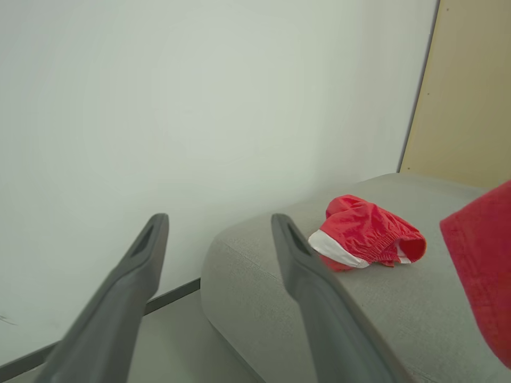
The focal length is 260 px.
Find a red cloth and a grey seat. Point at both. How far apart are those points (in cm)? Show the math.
Red cloth: at (371, 233), depth ≈ 42.4 cm
Grey seat: at (409, 296), depth ≈ 39.8 cm
Offset across the image ≈ 10.6 cm
Depth offset = 42.4 - 39.8 = 2.6 cm
Straight-line distance = √(offset across the image² + depth offset²) = √(10.6² + 2.6²) = 10.9 cm
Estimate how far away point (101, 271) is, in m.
0.697
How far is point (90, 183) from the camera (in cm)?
62.0
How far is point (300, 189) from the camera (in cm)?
115.9
